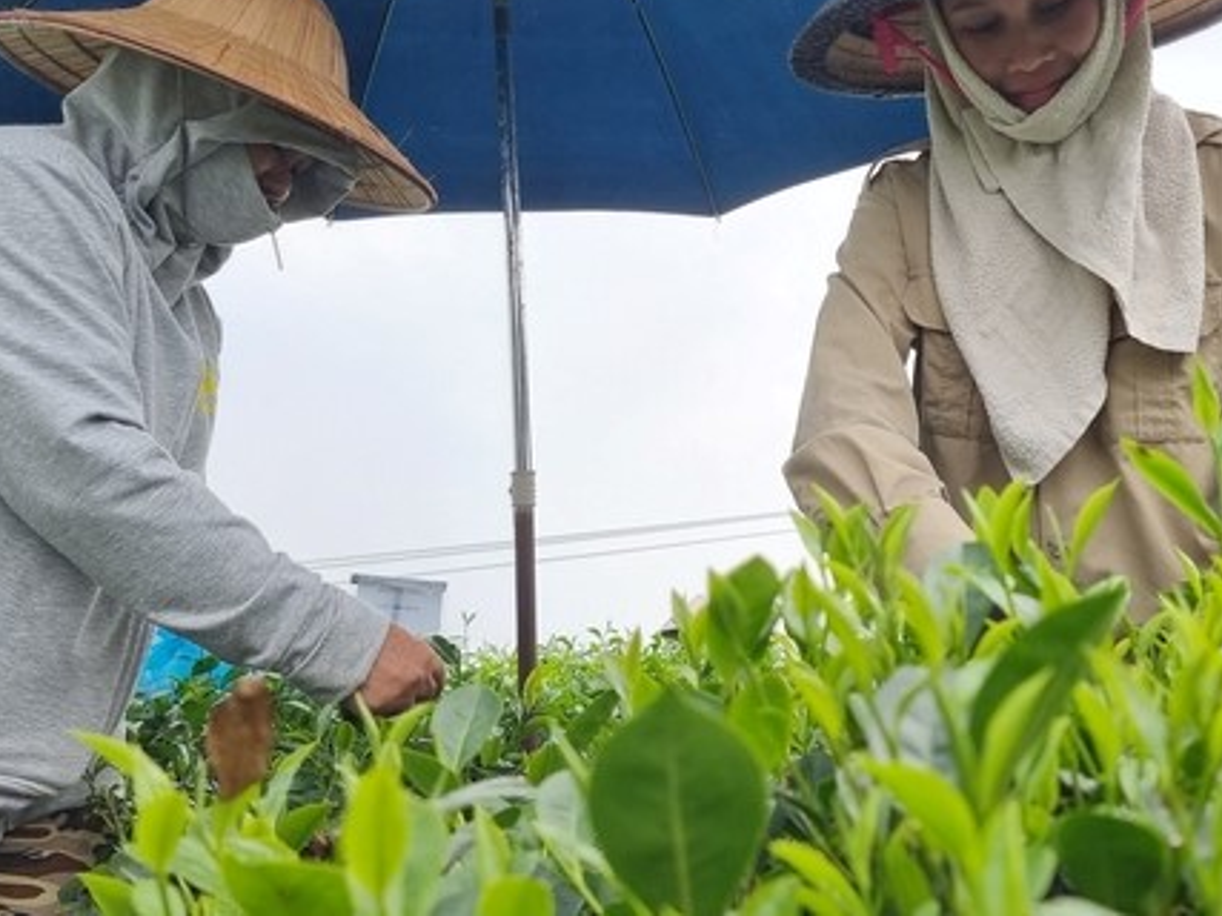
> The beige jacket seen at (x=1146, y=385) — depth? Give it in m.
1.847 m
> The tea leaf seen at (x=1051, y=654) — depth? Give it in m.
0.907 m
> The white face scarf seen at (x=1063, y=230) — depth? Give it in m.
1.868 m
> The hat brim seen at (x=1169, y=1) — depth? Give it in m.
2.094 m
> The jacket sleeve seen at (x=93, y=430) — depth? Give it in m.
1.811 m
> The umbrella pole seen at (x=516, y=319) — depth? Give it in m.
2.941 m
